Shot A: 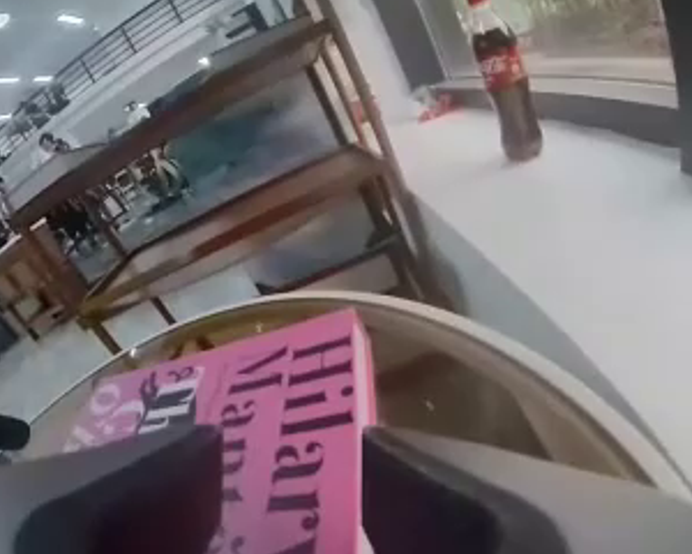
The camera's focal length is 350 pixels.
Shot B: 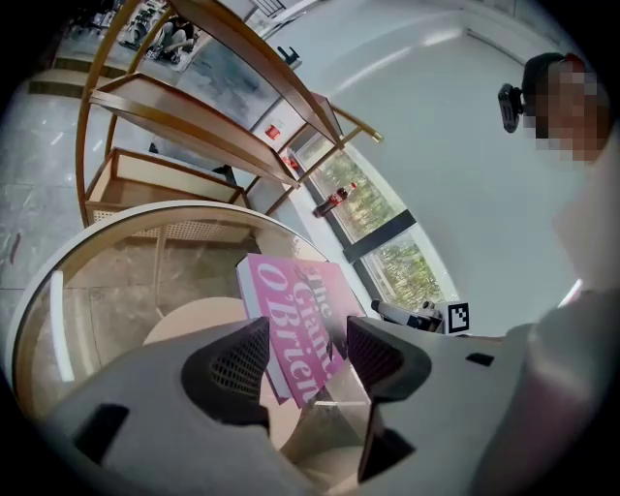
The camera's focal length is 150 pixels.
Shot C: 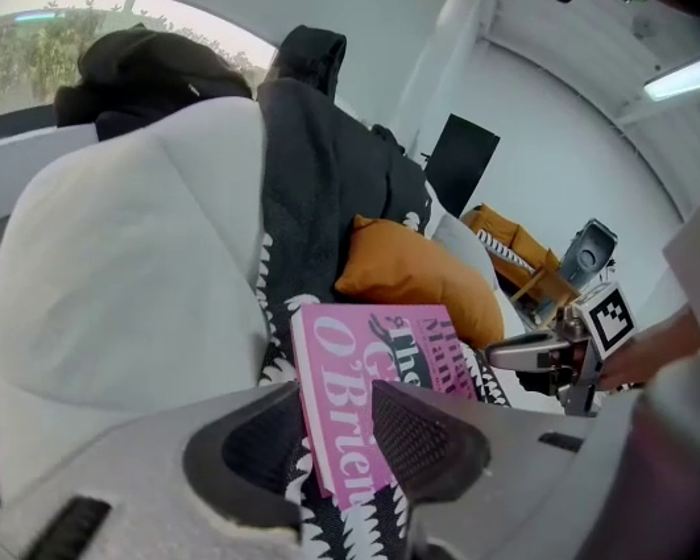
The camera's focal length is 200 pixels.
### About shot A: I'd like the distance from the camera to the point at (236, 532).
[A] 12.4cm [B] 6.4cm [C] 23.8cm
[A]

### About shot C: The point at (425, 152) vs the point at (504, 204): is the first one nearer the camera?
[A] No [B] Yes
[B]

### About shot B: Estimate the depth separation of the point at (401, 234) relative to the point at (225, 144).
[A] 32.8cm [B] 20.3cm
[A]

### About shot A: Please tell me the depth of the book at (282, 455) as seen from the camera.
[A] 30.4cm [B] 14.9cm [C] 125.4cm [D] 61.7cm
[B]

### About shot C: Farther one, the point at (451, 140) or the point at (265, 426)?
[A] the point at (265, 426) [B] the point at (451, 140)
[B]

